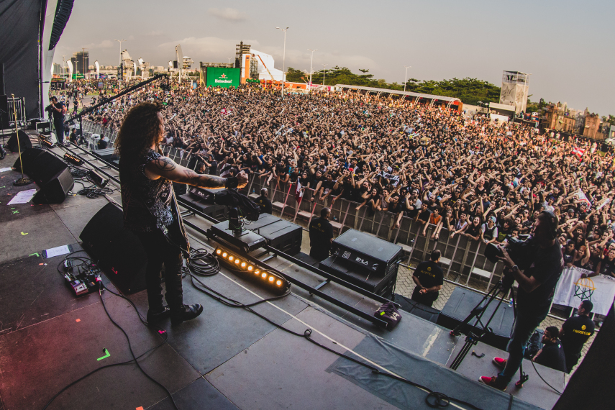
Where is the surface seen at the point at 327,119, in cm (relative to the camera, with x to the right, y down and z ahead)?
(138, -584, 2311)

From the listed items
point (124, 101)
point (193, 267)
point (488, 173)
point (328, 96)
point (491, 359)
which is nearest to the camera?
point (491, 359)

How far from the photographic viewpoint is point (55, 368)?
243cm

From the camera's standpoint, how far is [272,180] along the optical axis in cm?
1097

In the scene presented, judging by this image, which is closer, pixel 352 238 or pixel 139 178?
pixel 139 178

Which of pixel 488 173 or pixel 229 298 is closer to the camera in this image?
pixel 229 298

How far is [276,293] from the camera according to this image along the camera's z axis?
3.61 metres

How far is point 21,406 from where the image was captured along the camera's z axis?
2133 mm

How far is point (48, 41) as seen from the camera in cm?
1405

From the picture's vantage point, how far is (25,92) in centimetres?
1366

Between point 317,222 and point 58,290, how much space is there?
4236 mm

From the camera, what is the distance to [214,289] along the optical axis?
3590mm

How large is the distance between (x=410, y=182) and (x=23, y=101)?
1481 cm

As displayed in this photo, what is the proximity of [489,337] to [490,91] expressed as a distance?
265ft

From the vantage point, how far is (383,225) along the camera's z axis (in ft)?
28.9

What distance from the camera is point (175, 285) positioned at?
9.48ft

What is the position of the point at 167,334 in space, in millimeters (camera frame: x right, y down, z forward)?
(-1193, 1104, 2885)

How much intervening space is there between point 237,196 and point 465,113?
48480 mm

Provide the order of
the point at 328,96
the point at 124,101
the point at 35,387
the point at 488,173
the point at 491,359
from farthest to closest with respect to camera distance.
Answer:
the point at 328,96 → the point at 124,101 → the point at 488,173 → the point at 491,359 → the point at 35,387

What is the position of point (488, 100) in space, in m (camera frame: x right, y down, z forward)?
(35.83, -20.77, 66.94)

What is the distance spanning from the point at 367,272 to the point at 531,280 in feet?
6.71

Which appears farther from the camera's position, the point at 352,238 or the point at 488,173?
the point at 488,173

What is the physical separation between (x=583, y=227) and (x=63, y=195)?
10.5m
